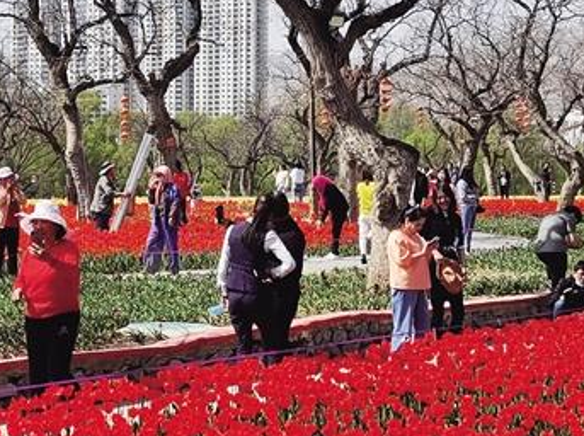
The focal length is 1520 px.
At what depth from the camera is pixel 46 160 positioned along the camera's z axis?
2682 inches

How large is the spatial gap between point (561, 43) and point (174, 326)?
42.4 meters

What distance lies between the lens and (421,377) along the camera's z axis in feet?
31.6

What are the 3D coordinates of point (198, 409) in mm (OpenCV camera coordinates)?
(-528, 1073, 8591)

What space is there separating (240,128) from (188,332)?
61432 mm

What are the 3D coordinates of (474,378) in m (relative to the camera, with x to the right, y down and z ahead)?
(1.15, 1.02, 9.82)

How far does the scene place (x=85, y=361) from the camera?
40.9ft

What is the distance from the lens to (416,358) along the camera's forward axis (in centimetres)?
1055

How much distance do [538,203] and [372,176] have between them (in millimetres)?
25597

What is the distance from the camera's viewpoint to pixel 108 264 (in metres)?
21.1

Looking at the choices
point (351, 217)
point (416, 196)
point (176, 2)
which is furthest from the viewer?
point (176, 2)

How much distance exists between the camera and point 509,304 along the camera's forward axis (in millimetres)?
17646

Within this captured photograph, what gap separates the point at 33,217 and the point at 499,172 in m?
56.0

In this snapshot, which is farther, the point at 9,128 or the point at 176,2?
the point at 9,128

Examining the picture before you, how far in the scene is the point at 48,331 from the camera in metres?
10.2

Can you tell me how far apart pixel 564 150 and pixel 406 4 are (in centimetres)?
1644

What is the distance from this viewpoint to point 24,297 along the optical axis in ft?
33.5

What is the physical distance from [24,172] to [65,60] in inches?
1134

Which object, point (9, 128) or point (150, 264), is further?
point (9, 128)

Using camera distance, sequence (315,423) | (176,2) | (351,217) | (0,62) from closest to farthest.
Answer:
(315,423) → (0,62) → (351,217) → (176,2)

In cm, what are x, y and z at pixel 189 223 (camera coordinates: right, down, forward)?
(-200, 12, 2973)

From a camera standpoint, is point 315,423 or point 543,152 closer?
point 315,423

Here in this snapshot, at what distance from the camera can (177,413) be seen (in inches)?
334
